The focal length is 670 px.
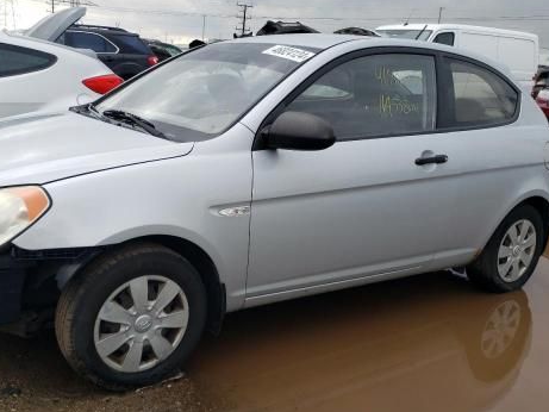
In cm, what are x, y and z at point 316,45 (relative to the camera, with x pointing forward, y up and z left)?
(369, 87, -22)

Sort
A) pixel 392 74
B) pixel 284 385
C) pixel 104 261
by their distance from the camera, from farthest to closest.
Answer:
pixel 392 74
pixel 284 385
pixel 104 261

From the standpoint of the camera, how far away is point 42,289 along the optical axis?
2716mm

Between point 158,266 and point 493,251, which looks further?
point 493,251

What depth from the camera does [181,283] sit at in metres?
2.96

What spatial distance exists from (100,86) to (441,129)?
3356mm

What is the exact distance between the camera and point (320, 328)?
3924 mm

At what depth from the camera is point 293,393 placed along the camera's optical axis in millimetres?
3172

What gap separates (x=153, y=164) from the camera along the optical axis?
2879 mm

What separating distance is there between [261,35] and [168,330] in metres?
2.18

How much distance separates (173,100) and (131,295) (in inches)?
48.9

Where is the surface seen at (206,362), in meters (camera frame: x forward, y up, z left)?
(3.38, -0.80, 0.35)

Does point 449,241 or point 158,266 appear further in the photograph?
point 449,241

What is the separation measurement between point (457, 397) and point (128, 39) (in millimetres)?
9472

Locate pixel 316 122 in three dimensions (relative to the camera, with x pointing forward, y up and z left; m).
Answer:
(3.11, 0.38, -0.19)

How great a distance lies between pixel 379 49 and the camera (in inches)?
151

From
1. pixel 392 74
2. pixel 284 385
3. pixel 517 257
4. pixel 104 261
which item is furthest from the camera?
pixel 517 257

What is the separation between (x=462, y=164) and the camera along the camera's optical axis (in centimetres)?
398

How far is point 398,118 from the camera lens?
12.5ft

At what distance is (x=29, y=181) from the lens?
8.76 ft

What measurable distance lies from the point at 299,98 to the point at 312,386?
4.70 feet

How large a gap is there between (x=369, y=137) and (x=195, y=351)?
4.80ft

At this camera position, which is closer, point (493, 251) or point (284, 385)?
point (284, 385)
